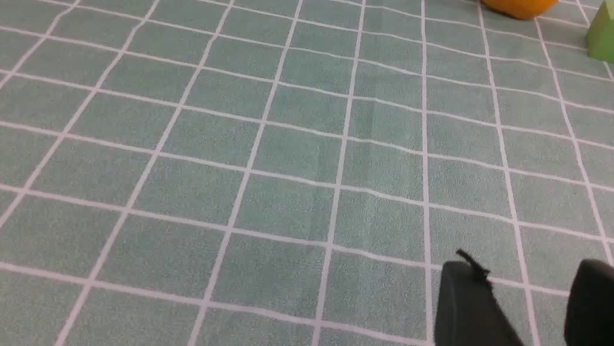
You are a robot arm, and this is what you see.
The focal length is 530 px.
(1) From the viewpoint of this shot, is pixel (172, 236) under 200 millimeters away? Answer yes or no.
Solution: No
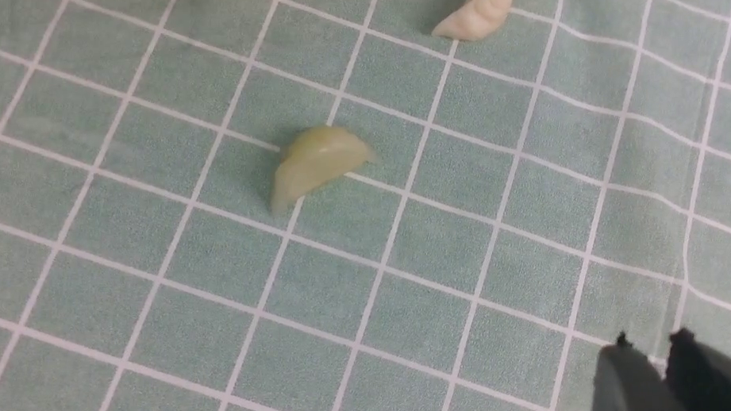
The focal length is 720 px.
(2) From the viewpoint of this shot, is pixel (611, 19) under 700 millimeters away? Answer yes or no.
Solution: Yes
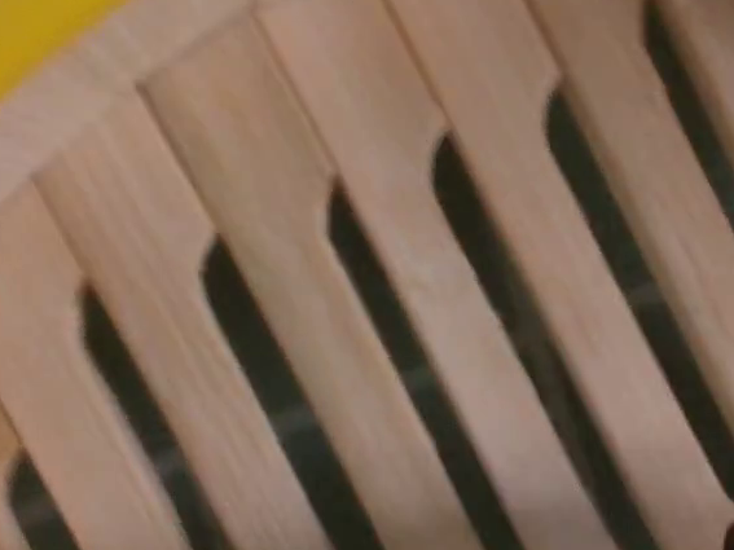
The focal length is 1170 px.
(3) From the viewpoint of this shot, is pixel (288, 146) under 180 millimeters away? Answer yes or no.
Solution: Yes
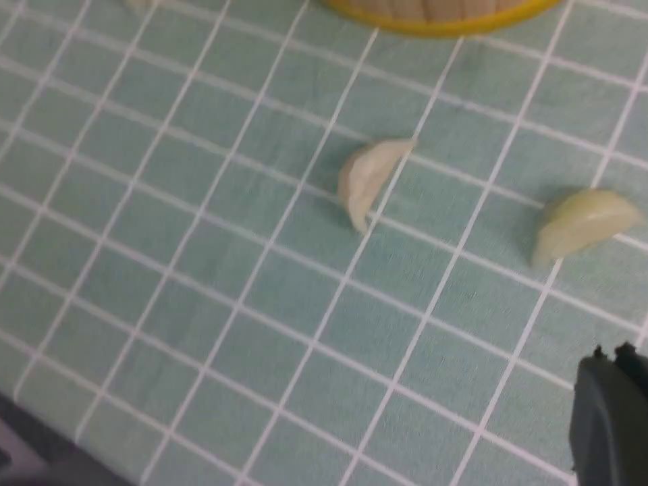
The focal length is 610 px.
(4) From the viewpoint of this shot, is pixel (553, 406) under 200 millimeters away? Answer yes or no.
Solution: No
